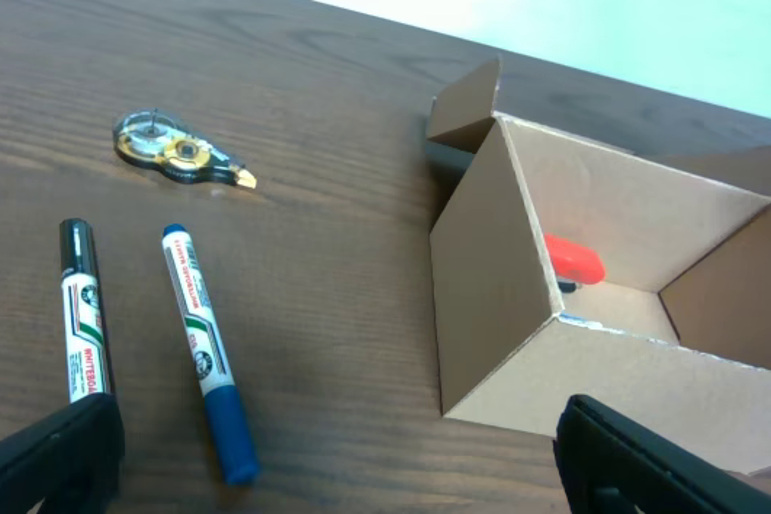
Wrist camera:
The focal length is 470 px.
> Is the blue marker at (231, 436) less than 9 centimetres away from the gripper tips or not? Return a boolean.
False
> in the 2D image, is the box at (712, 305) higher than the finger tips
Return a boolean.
True
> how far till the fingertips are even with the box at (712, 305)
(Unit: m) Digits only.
0.198
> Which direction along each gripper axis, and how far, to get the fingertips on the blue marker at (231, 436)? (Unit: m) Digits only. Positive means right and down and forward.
[-0.043, +0.083, +0.072]
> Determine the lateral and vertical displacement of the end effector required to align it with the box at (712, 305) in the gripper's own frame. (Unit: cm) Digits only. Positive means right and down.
[+25.4, +9.8]
